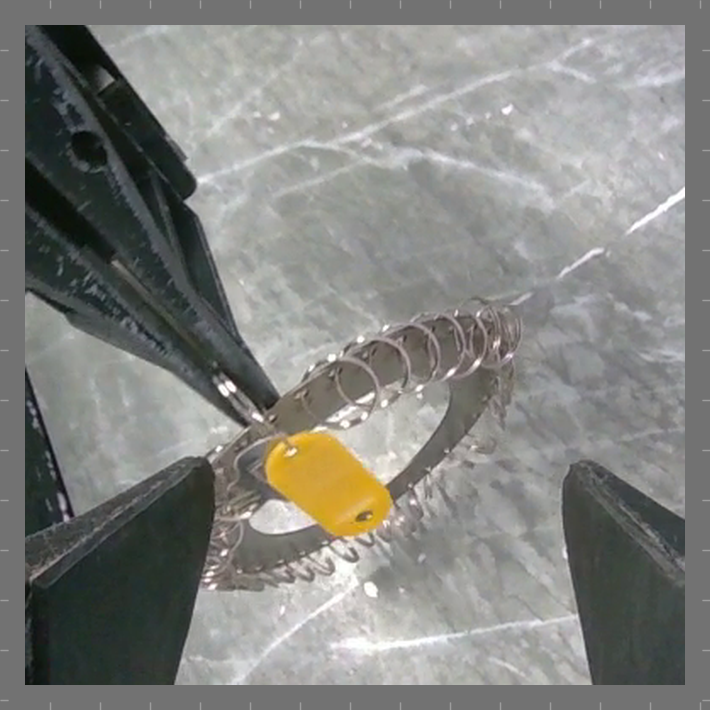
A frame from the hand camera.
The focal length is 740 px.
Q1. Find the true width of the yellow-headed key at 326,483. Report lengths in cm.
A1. Around 2.1 cm, I'd say.

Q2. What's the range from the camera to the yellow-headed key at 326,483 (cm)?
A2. That's 20.7 cm.

